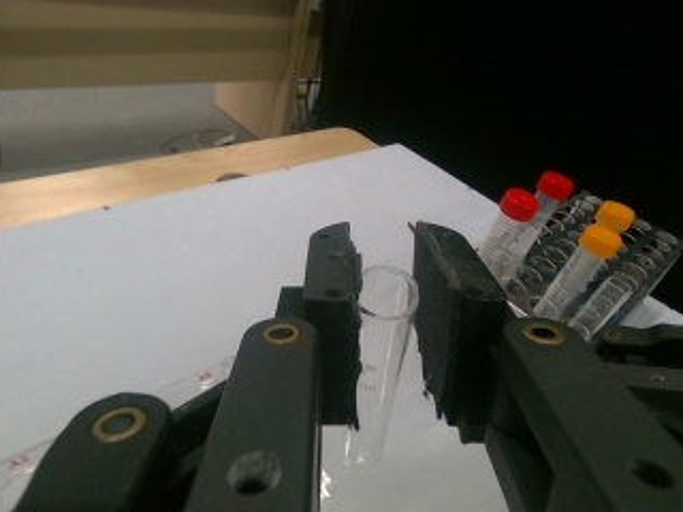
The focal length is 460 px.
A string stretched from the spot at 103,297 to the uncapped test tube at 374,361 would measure 0.28 m.
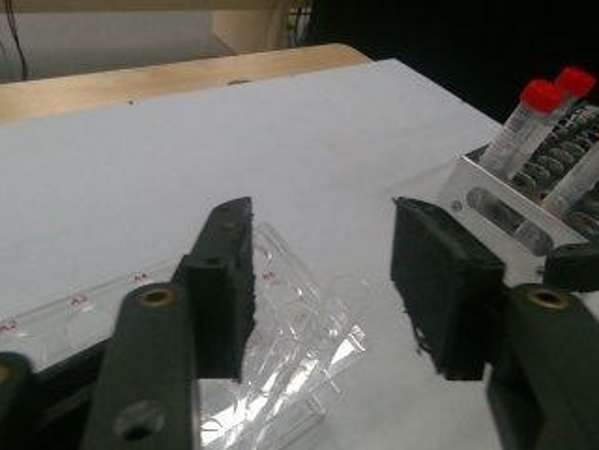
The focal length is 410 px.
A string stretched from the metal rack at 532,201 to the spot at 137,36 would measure 2.18 m.
